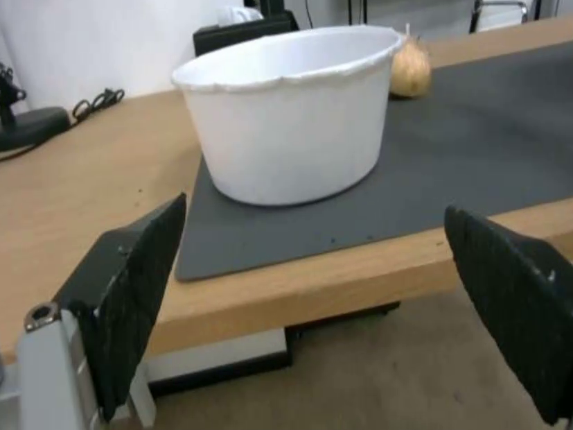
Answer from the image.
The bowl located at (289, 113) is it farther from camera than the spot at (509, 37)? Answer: No
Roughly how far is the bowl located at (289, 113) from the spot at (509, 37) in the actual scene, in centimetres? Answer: 72.3
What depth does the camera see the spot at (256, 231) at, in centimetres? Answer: 28.4
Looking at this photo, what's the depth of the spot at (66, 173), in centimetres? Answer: 46.5
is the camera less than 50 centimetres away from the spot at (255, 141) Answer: Yes
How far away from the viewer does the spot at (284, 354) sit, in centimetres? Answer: 117.0
